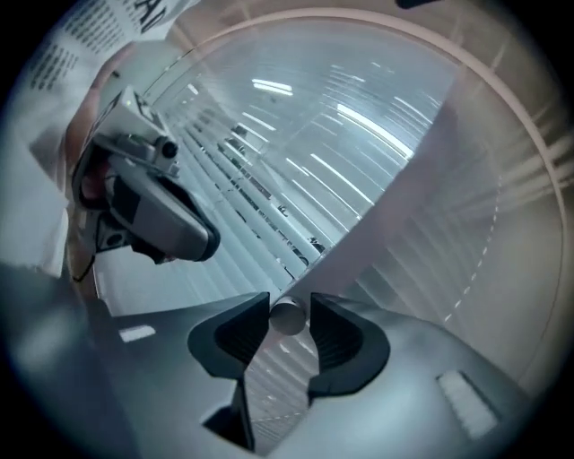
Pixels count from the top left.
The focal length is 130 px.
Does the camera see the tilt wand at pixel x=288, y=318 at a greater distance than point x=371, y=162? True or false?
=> false
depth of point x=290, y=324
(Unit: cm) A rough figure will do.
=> around 10 cm
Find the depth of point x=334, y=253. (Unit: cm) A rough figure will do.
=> around 12 cm
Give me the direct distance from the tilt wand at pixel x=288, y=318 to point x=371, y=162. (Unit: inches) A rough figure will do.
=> around 8 in
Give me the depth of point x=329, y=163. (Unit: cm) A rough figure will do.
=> around 17 cm
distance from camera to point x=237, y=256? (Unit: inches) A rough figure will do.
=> around 7 in
